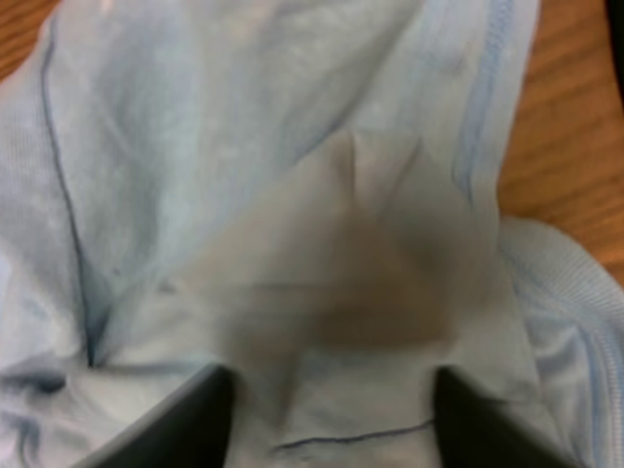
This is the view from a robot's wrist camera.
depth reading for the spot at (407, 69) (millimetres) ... 140
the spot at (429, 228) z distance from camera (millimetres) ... 122
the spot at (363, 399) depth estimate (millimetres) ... 129
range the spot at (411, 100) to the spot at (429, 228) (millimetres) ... 47
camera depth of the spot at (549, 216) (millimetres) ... 136
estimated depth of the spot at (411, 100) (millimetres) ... 140
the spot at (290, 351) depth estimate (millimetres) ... 128
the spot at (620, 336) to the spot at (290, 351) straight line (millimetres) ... 106
